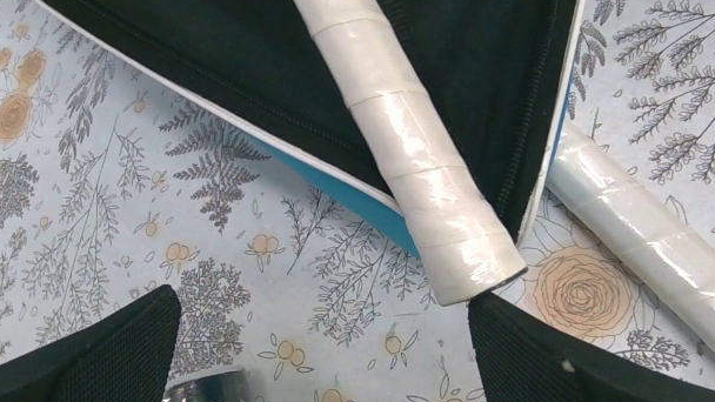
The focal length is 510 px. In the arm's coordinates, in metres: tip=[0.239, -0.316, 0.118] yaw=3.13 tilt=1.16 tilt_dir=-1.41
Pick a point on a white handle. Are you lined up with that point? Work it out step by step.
White handle: pixel (463, 241)
Where the gripper would land if lowered vertically: (407, 324)
Gap right in the image ≈ 0.041 m
Gap up in the image ≈ 0.013 m
Image right, in the arm's axes = (cos(yaw), sin(yaw)) = (cos(3.13), sin(3.13)) = (-1.000, 0.012)
Image up, in the arm's axes = (-sin(yaw), cos(yaw)) = (-0.012, -1.000)
Move = gap right × image right + gap up × image up = 0.041 × (-1.000, 0.012) + 0.013 × (-0.012, -1.000) = (-0.041, -0.013) m
Goal = tip + move = (0.239, -0.316) + (-0.041, -0.013) = (0.198, -0.329) m
Length of the move = √((-0.041)² + (-0.013)²) = 0.043 m
Lined up (within 0.02 m)? 0.043 ≥ 0.02, so no
